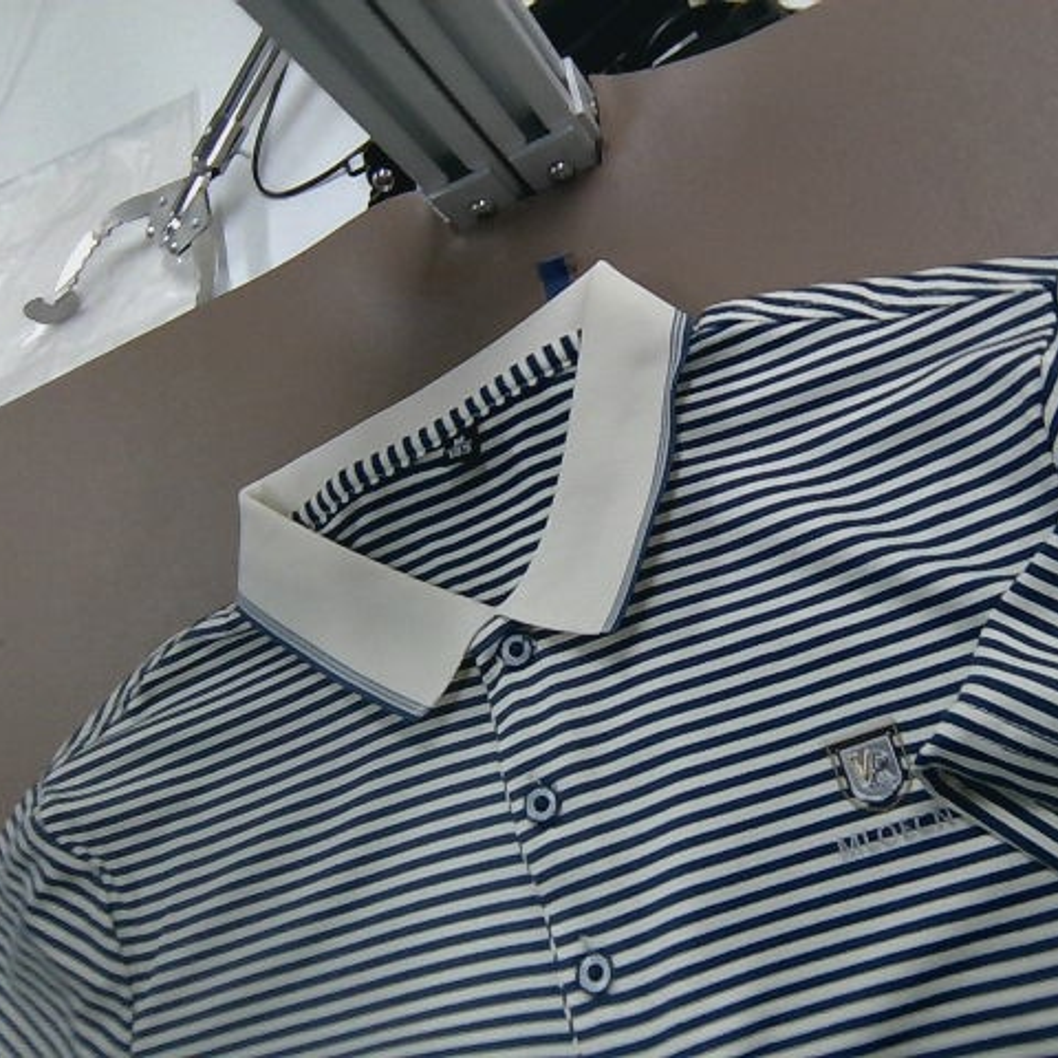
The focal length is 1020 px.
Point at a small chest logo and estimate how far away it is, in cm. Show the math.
Position in the image: (873, 765)
Endpoints: (862, 736), (887, 807)
Apparent size = sqrt((887 - 862)^2 + (807 - 736)^2) = 75 px
Actual size: about 2.0 cm
Depth = focal length * actual size / apparent size = 1020 * 2.0 / 75 = 27.2 cm
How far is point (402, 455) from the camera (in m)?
0.365
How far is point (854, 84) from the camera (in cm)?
35.0
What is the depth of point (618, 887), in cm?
29.2
